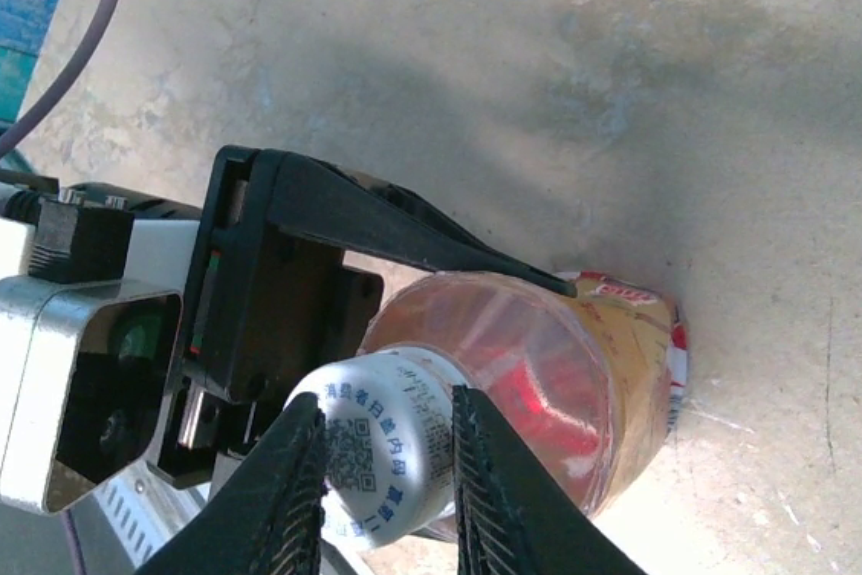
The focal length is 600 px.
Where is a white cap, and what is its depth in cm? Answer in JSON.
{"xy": [385, 401], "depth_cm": 9.4}
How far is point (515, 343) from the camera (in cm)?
13.4
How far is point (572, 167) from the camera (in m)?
0.270
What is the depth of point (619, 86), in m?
0.262
